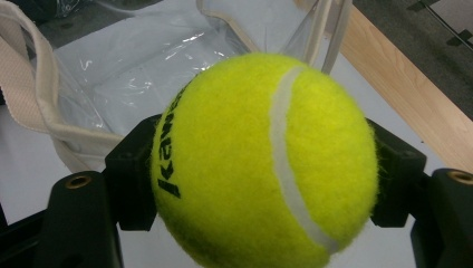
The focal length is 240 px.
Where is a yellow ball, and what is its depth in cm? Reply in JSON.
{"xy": [262, 162], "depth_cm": 5.6}
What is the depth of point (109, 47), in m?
0.368
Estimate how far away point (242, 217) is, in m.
0.056
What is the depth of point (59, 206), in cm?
6.1
